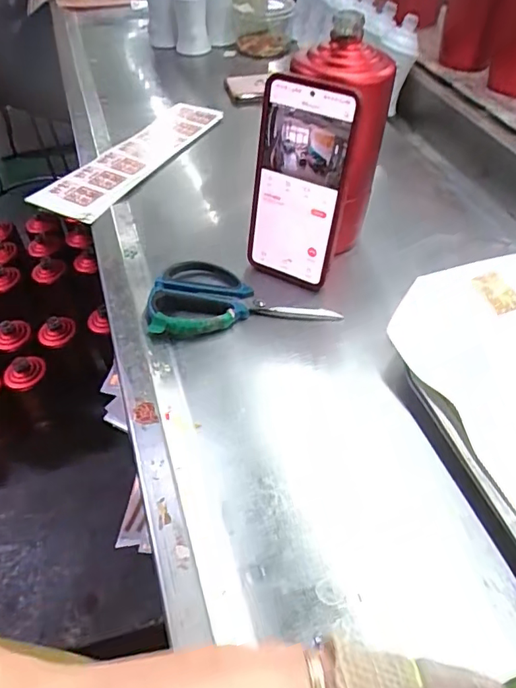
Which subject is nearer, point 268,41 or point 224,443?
point 224,443

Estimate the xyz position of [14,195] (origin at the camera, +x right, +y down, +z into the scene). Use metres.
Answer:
(-0.864, -0.525, 1.828)

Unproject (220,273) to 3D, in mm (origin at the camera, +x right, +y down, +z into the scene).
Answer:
(-36, -67, 485)

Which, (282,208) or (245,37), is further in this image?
(245,37)

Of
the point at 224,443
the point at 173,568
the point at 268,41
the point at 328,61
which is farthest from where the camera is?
the point at 268,41

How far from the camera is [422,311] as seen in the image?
1.339ft

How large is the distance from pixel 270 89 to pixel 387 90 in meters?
0.10

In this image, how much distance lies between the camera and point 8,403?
1.02 m

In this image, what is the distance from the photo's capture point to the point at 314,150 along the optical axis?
0.42 m

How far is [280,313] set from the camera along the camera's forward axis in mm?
454

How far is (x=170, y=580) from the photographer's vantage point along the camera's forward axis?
0.30 m

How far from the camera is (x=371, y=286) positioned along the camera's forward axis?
48.3 cm

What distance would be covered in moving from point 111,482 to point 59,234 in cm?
62.1

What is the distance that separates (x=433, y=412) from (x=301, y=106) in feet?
0.84

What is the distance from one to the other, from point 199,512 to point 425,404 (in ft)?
0.59

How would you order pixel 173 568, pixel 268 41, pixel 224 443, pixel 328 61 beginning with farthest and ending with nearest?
pixel 268 41
pixel 328 61
pixel 224 443
pixel 173 568

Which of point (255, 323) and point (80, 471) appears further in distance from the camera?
point (80, 471)

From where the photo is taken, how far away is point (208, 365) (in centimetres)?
41.8

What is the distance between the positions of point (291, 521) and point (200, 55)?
0.93 metres

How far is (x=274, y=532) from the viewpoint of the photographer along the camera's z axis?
32.5 cm

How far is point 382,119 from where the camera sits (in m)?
0.44

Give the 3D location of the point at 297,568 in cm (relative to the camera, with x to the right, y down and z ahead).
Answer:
(2.4, 13.5, 31.1)

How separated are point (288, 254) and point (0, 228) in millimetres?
1050
